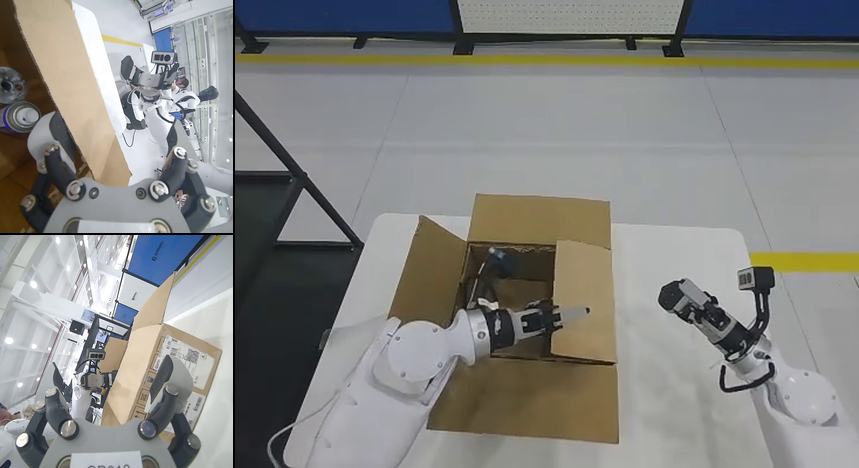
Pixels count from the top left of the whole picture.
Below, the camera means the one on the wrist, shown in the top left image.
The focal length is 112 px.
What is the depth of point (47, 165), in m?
0.065
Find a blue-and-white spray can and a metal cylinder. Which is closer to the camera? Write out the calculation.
Blue-and-white spray can: at (15, 116), depth ≈ 13.4 cm
Metal cylinder: at (3, 85), depth ≈ 15.9 cm
Comparison: 13.4 < 15.9
Closer to the camera: blue-and-white spray can
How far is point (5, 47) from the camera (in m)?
0.195
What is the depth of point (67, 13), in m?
0.147
